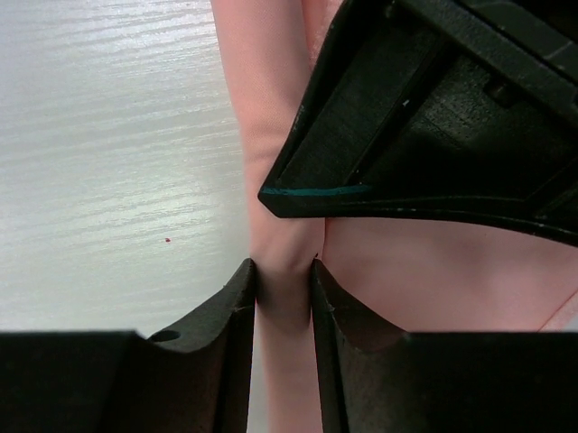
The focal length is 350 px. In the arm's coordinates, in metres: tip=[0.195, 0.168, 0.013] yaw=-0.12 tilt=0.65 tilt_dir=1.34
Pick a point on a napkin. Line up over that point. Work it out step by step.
Napkin: pixel (282, 226)
Where the gripper would land: (282, 266)
Gap right in the image ≈ -0.001 m
Gap up in the image ≈ 0.020 m
Image right, in the arm's axes = (cos(yaw), sin(yaw)) = (cos(-0.12), sin(-0.12)) = (0.993, -0.120)
Image up, in the arm's axes = (-sin(yaw), cos(yaw)) = (0.120, 0.993)
Move = gap right × image right + gap up × image up = -0.001 × (0.993, -0.120) + 0.020 × (0.120, 0.993) = (0.001, 0.020) m
Target = tip + move = (0.195, 0.168) + (0.001, 0.020) = (0.196, 0.188) m
Length of the move = √(0.001² + 0.020²) = 0.02002 m
Lined up before the move (within 0.02 m)? 0.02002 ≥ 0.02, so no
